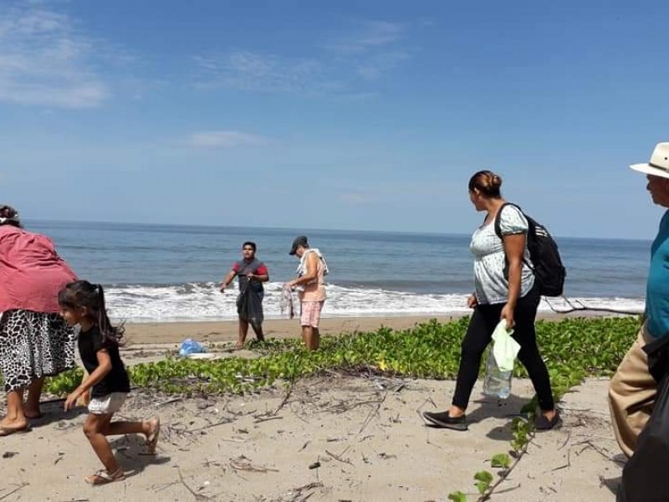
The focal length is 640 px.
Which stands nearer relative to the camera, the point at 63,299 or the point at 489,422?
the point at 63,299

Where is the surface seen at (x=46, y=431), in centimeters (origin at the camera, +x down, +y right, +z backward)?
(134, -215, -479)

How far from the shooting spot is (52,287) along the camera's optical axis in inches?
198

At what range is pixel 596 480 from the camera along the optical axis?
12.8 ft

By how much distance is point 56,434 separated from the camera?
471 centimetres

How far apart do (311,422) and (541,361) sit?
173 centimetres

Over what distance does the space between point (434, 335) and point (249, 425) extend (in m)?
4.66

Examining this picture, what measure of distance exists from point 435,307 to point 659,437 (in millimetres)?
18190

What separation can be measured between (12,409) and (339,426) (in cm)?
243

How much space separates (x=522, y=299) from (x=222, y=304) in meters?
15.6

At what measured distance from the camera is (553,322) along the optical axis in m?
10.7

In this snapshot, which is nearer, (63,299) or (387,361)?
(63,299)

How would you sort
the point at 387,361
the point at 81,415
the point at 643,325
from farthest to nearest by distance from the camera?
the point at 387,361 → the point at 81,415 → the point at 643,325

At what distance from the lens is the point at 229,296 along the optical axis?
20.6 m

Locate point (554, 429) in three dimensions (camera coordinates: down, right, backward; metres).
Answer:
(1.28, 1.58, -4.61)

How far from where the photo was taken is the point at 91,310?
404 cm

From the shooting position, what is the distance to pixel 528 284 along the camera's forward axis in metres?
4.38

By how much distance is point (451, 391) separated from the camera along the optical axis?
18.3ft

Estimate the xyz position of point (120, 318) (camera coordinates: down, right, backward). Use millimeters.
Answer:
(1718, -5452, -16391)

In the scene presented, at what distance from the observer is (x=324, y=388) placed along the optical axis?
552cm

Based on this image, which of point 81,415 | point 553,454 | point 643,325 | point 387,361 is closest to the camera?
point 643,325

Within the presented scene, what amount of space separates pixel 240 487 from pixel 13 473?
1.48 m

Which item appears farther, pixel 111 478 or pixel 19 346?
pixel 19 346
